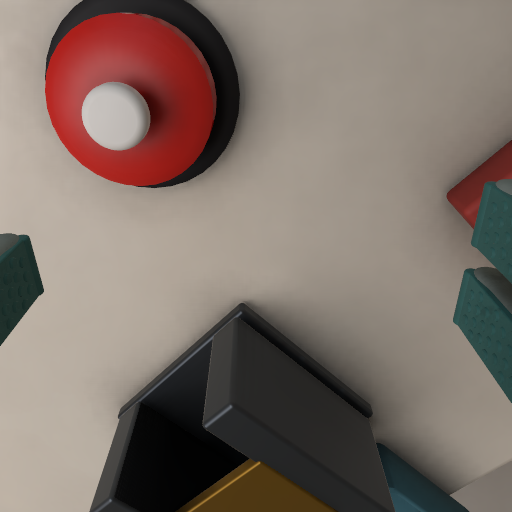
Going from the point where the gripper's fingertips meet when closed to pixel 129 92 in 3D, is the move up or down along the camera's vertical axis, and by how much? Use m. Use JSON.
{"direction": "up", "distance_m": 0.069}

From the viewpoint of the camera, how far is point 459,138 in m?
0.267

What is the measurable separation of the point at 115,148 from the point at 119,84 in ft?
0.087

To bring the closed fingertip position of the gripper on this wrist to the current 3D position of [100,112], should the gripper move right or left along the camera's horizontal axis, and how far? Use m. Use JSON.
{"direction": "left", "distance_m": 0.064}

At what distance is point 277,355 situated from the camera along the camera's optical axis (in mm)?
311

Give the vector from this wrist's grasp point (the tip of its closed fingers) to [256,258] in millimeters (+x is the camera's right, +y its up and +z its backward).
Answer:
(1, -1, -172)

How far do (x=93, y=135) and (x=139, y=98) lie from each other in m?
0.026

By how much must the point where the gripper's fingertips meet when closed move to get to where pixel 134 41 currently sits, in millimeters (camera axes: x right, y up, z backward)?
(-53, 96, -74)

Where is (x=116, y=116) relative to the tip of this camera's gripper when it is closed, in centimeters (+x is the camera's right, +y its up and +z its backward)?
(-5.8, 6.0, -6.5)

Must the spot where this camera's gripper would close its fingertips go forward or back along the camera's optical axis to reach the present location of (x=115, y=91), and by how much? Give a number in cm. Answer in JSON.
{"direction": "forward", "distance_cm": 6.0}

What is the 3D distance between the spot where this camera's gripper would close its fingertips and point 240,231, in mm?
164

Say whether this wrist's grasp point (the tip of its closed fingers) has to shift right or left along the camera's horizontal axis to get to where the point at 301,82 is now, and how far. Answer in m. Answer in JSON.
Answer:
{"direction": "right", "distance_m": 0.026}

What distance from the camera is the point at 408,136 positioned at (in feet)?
0.874

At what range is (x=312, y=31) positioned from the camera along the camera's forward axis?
0.241 m

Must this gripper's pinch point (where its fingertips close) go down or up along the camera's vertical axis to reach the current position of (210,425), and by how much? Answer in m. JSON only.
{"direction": "down", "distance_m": 0.089}

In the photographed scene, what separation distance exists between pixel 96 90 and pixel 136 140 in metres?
0.025

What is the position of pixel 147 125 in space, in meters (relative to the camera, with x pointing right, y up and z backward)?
(-0.047, 0.056, -0.200)

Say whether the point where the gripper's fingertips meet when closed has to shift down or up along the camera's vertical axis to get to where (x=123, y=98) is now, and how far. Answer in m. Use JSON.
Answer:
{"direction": "up", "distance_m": 0.066}

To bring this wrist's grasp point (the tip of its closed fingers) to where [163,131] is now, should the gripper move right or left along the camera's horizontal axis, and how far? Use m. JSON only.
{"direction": "left", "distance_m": 0.043}

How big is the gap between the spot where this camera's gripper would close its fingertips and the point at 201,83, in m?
0.120
